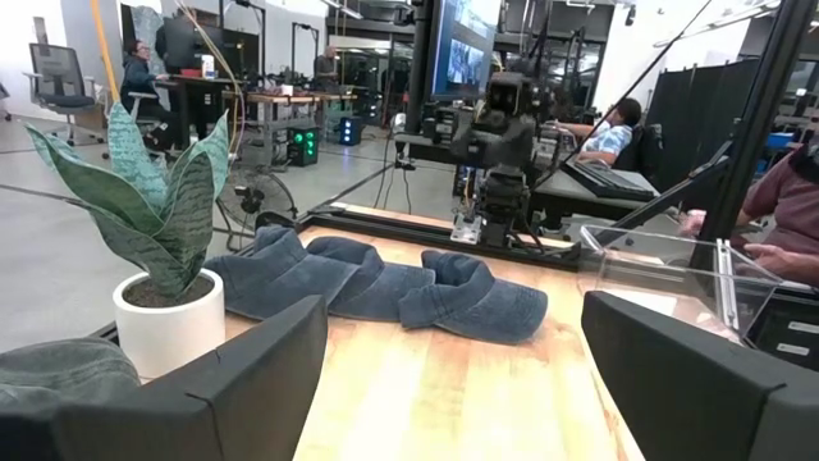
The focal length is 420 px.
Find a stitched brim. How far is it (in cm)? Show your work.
Pixel: (504, 319)
Edges: (485, 340), (499, 280)
Span in pixels = √((499 - 485)² + (340 - 280)²) = 62 px
Actual span ≈ 7.8 cm
Distance from the camera = focal length · actual span / span in pixels = 420 · 7.8 / 62 = 52.8 cm
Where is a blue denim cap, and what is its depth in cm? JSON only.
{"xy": [274, 277], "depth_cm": 50.8}
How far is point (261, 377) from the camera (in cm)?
7.1
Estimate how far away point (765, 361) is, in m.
0.065
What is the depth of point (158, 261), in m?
0.367
